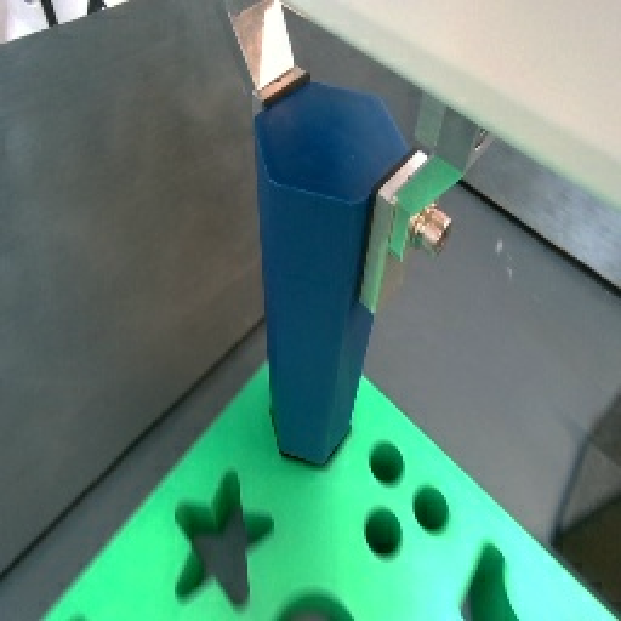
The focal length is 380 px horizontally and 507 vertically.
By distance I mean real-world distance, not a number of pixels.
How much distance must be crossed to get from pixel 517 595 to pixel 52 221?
1.052 feet

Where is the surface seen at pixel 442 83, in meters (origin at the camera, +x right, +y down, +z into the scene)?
(0.027, -0.033, 0.073)

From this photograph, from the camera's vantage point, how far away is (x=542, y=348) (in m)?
0.348

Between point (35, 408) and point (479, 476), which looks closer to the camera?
point (35, 408)

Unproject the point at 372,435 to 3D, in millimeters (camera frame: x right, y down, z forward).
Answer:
(44, 59, 243)

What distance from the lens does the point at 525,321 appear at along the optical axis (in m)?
0.363

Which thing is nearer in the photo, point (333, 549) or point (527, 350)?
point (333, 549)

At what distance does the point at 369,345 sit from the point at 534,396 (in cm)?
14.3

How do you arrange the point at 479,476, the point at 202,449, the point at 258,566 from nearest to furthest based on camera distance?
1. the point at 258,566
2. the point at 202,449
3. the point at 479,476

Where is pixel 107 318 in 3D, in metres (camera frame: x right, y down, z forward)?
(-0.139, 0.003, 0.270)

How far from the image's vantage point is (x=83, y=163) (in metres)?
0.250

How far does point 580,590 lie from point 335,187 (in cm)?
21.9

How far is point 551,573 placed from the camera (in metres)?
0.207

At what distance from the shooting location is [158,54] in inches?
10.78

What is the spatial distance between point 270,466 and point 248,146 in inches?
7.96

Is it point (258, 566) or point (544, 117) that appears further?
point (258, 566)

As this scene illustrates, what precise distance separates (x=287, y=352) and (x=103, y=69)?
8.24 inches

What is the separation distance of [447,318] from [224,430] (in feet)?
0.748

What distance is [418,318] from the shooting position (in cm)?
35.8

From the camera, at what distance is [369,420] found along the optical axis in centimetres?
24.8

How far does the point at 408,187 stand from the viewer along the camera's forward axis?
107 millimetres

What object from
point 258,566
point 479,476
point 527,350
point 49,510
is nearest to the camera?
point 258,566

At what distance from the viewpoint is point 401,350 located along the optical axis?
0.339 meters
